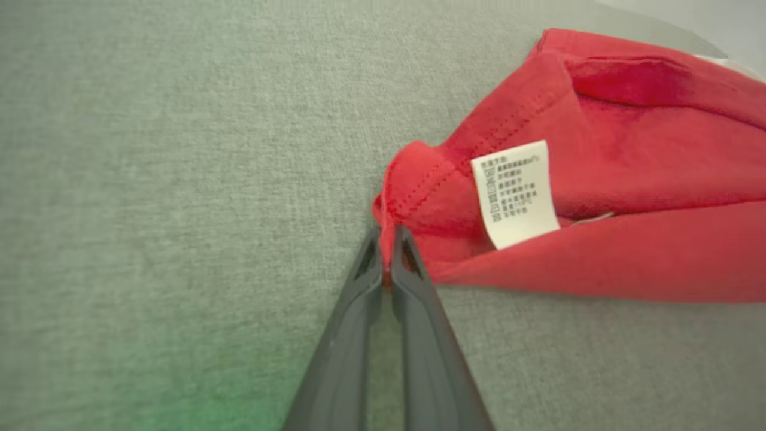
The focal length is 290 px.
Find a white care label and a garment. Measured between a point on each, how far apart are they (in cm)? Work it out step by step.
White care label: pixel (514, 194), depth: about 9.4 cm
Garment: pixel (598, 179), depth: about 11.3 cm
Difference in the image plane: about 4.3 cm
Depth difference = 11.3 - 9.4 = 1.9 cm
Total distance = sqrt(difference in the image plane^2 + depth difference^2) = sqrt(4.3^2 + 1.9^2) = 4.7 cm
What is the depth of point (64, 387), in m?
0.065
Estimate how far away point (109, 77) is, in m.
0.104
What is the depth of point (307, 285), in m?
0.087
